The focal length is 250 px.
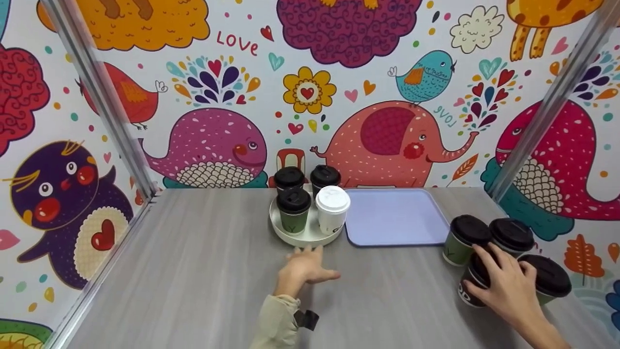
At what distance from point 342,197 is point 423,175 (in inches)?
14.76

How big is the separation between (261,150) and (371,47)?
16.55 inches

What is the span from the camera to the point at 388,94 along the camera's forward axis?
690 mm

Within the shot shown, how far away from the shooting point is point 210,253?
0.66 metres

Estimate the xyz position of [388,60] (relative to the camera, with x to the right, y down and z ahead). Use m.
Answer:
(0.197, -0.278, 0.638)

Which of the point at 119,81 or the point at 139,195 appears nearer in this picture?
the point at 119,81

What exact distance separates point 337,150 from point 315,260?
1.291ft

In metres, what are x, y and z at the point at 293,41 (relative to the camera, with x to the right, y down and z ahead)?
(-0.041, -0.310, 0.608)

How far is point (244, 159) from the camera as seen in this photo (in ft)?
2.65

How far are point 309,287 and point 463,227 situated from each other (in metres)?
0.39

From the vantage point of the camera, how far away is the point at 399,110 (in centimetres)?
72.0

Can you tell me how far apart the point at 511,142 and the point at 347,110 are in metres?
0.54

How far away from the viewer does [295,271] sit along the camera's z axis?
444 mm

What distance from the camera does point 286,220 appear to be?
2.179 feet

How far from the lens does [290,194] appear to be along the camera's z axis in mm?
632

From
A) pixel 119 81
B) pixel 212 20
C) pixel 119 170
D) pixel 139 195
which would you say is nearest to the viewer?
pixel 212 20

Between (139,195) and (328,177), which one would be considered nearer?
(328,177)

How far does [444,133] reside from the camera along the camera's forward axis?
767 mm

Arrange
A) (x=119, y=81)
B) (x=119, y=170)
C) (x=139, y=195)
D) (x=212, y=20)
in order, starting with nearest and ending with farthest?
(x=212, y=20)
(x=119, y=81)
(x=119, y=170)
(x=139, y=195)

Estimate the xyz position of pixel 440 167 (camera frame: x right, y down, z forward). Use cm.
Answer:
(43.8, -1.1, 84.9)

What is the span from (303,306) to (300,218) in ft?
0.67

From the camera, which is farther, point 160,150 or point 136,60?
point 160,150

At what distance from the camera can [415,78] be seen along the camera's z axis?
0.67 m
